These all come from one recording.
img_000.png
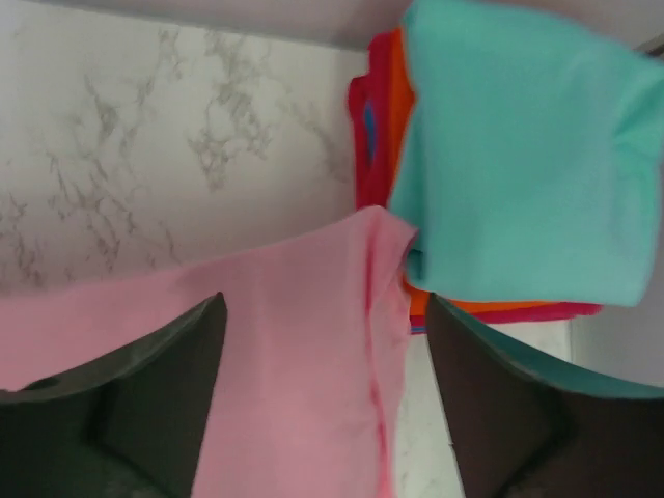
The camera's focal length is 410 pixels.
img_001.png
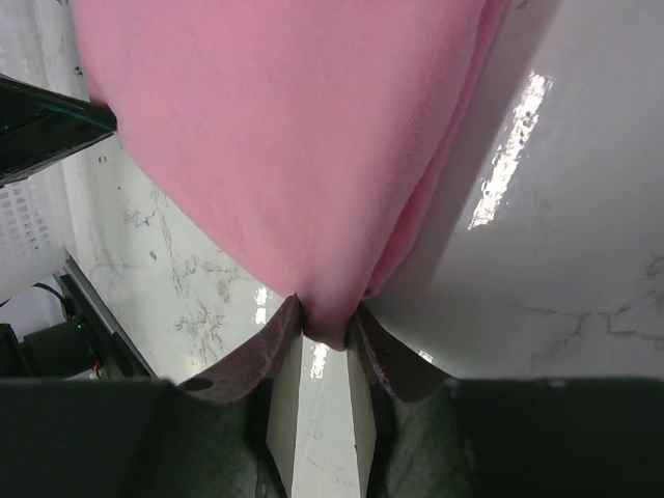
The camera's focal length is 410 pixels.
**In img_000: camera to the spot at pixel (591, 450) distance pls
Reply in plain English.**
The spot at pixel (591, 450) sits about 5.6 centimetres away.

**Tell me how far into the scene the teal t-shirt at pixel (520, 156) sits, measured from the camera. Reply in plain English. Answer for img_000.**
25.9 centimetres from the camera.

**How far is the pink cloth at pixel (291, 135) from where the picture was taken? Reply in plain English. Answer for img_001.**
About 13.7 centimetres from the camera.

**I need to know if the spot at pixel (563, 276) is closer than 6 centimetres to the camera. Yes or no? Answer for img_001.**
no

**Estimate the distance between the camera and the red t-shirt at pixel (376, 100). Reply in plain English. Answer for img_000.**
The camera is 31.0 centimetres from the red t-shirt at pixel (376, 100).

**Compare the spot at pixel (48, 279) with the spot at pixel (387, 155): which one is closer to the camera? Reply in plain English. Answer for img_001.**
The spot at pixel (387, 155).

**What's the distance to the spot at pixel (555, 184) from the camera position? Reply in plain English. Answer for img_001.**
The spot at pixel (555, 184) sits about 9.3 centimetres away.

